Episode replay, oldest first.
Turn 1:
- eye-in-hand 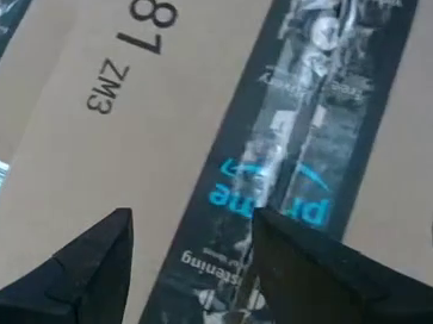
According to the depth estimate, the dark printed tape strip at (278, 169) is 18.7cm from the camera.
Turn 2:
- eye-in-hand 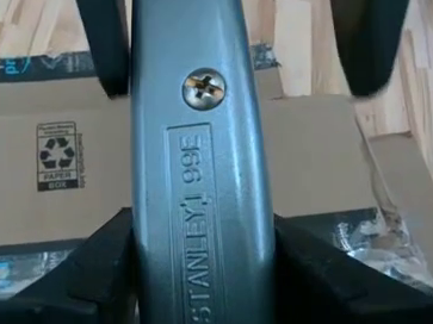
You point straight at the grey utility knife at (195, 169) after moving 0.3cm left and 2.6cm up.
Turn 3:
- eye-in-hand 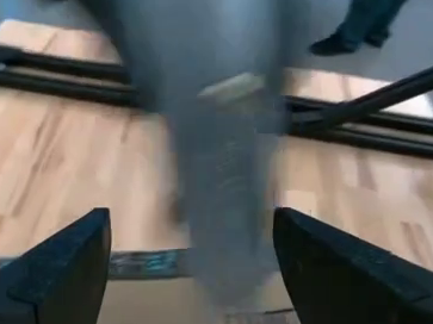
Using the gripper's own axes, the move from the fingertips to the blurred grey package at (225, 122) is 0.4cm right, 3.4cm up and 1.4cm back.
